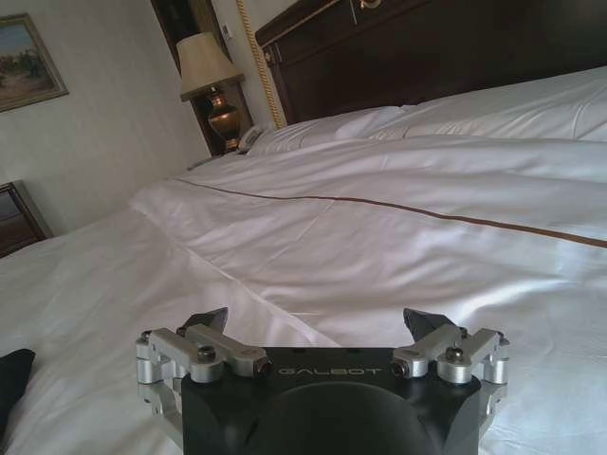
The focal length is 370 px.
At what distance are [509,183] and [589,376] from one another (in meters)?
0.221

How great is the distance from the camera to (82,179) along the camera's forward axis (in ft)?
10.427

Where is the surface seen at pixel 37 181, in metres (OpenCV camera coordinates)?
(-2.146, -0.402, 3.014)

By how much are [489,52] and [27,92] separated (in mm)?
3301

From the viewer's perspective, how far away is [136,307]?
54.0 cm

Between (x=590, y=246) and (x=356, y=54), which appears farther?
(x=356, y=54)

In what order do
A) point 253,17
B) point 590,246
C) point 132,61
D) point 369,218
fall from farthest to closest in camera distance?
point 132,61, point 253,17, point 369,218, point 590,246

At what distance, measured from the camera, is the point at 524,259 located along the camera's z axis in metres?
0.297

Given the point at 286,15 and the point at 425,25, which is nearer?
the point at 425,25

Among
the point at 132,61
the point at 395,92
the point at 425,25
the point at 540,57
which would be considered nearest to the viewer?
the point at 540,57

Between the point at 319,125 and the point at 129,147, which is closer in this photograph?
the point at 319,125

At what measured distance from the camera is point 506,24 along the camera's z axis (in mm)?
1006

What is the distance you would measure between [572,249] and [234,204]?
0.635 m

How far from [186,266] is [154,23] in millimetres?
3405

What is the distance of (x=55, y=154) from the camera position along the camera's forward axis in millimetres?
3052

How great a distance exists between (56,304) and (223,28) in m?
2.239

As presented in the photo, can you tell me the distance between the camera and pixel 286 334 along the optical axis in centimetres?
38.5

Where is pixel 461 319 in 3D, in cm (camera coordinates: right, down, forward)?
(12.2, 6.7, 27.8)

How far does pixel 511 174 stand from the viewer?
0.395 metres

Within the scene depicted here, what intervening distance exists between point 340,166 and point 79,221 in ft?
10.661

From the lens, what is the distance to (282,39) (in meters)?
1.862

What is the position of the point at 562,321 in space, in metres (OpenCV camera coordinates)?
(0.175, 0.061, 0.245)

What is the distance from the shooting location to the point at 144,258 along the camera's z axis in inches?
31.14
